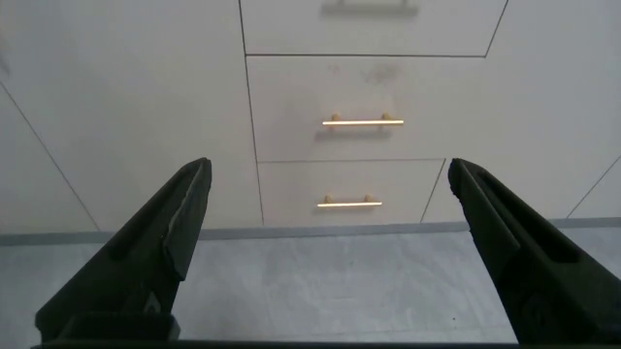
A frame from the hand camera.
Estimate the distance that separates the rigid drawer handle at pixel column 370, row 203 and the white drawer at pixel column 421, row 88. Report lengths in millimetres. 271
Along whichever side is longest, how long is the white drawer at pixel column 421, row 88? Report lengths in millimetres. 403
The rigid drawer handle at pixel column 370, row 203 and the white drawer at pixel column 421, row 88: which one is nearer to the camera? white drawer
